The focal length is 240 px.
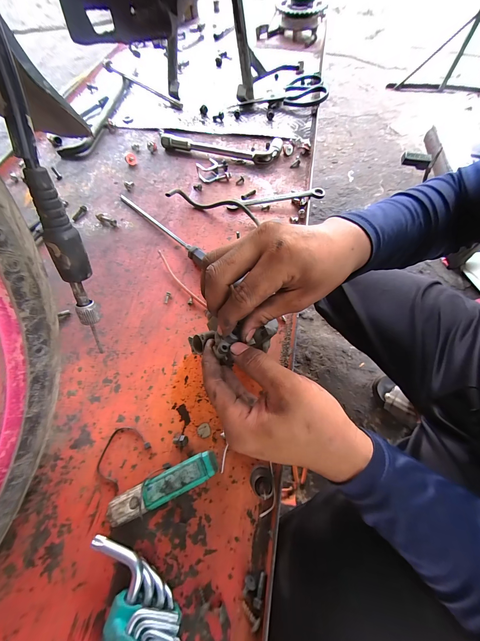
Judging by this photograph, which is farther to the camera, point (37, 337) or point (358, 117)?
point (358, 117)

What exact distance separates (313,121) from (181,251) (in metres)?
0.422

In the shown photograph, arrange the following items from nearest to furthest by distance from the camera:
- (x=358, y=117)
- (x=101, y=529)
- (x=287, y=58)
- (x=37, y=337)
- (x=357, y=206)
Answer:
(x=37, y=337) < (x=101, y=529) < (x=287, y=58) < (x=357, y=206) < (x=358, y=117)

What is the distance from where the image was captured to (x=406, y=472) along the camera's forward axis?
0.572 ft

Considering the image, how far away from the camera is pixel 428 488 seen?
0.174 metres

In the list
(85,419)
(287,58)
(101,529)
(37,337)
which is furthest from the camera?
(287,58)

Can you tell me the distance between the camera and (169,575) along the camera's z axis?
213mm

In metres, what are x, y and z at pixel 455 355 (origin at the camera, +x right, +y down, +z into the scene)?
(0.351, 0.057, 0.396)

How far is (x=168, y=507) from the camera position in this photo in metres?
0.235

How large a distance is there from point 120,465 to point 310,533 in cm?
19.5

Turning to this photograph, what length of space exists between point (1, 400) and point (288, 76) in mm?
786

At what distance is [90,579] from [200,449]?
0.135 m

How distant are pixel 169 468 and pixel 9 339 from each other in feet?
0.583

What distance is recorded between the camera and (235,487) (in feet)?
0.788

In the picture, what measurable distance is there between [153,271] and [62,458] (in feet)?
0.815

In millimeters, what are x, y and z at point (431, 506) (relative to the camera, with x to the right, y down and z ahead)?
(130, 126, 164)

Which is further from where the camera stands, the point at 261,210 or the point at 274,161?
the point at 274,161

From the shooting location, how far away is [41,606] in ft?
0.680

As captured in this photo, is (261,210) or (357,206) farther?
(357,206)

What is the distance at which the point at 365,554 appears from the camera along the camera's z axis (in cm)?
20.7

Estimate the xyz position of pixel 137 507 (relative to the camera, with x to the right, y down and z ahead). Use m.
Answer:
(-0.093, 0.170, 0.222)

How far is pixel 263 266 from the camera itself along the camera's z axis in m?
0.171

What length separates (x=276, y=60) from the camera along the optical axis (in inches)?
26.50
